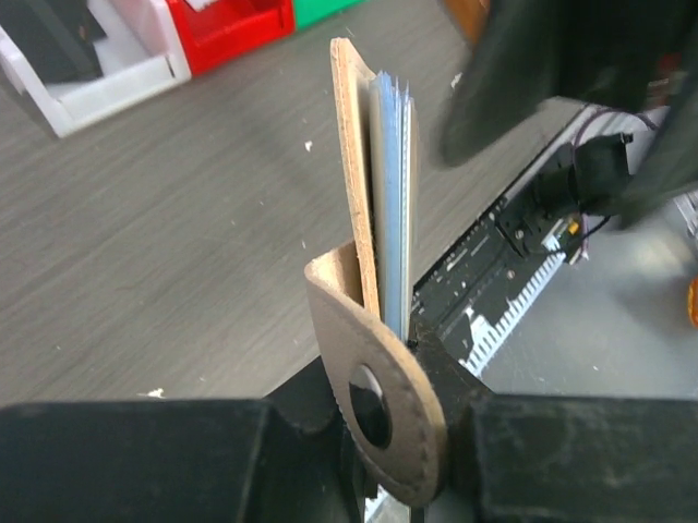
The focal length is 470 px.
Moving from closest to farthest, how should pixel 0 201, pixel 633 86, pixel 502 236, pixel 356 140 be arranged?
1. pixel 356 140
2. pixel 633 86
3. pixel 0 201
4. pixel 502 236

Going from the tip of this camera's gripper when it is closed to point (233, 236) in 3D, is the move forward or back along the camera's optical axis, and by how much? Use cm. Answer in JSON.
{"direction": "forward", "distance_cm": 31.2}

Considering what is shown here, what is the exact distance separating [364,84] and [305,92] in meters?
0.443

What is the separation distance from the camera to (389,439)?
7.3 cm

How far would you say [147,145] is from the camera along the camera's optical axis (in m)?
0.442

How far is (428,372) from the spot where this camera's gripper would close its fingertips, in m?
0.056

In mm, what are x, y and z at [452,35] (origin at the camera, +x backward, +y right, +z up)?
(-608, 136, 297)

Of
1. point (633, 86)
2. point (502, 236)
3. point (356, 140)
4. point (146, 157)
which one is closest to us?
point (356, 140)

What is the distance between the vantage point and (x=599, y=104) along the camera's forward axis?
0.570 ft

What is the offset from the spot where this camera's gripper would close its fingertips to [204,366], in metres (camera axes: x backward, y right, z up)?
(-0.286, -0.140, -0.076)

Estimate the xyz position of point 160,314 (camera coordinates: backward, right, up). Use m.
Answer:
(-0.427, -0.162, -0.046)

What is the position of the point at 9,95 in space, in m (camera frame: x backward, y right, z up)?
(-0.406, -0.273, 0.134)

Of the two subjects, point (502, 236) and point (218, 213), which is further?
point (502, 236)

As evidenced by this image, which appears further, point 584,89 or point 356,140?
point 584,89

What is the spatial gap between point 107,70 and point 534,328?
547 mm

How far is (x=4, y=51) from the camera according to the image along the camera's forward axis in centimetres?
34.1

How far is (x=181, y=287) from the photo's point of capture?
0.436 m

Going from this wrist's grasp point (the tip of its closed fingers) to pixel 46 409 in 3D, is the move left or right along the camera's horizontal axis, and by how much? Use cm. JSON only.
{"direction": "left", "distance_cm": 3.4}

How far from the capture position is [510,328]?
579 mm

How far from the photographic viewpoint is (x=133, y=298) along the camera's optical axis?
0.420 metres

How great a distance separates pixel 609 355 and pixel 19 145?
28.51 inches

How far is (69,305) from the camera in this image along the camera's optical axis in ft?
1.316

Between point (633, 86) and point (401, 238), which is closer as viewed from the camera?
point (401, 238)

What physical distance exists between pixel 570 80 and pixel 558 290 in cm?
50.4

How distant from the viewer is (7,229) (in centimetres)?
39.2

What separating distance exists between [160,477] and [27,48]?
1.619 ft

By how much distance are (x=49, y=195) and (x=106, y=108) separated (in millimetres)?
85
